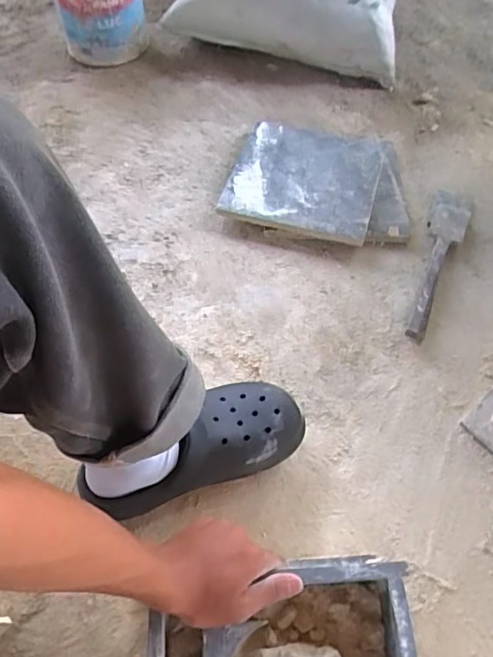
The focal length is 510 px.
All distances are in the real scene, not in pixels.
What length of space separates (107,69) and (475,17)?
3.009 ft

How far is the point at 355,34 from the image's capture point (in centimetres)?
104.8

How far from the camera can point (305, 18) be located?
1.032 m

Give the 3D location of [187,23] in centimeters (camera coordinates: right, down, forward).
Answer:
(-12.7, -65.1, 108.7)

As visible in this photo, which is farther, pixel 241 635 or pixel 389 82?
pixel 389 82

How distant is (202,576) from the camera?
424 millimetres

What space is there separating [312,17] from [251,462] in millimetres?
908

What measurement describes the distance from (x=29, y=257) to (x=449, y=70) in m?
1.212

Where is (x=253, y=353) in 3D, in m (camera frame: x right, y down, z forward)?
(0.011, 0.035, 0.734)

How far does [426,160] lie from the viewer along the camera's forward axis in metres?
0.990

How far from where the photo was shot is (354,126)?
103.8 cm

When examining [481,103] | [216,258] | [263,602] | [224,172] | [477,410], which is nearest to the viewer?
[263,602]

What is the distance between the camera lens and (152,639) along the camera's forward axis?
0.434 m

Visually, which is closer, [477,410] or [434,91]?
[477,410]

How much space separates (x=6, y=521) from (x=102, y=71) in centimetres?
108.8

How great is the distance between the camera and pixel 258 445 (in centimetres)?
58.8

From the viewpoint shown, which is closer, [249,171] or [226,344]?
[226,344]

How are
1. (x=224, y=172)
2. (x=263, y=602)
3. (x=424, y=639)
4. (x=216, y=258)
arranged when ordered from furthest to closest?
(x=224, y=172)
(x=216, y=258)
(x=424, y=639)
(x=263, y=602)

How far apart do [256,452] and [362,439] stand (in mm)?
172

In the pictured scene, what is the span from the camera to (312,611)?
1.604 ft

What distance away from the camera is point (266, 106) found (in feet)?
3.467

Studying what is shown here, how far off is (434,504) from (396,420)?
11.6 cm

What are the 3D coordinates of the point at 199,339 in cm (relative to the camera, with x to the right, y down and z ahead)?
(-6.9, 1.6, 74.2)
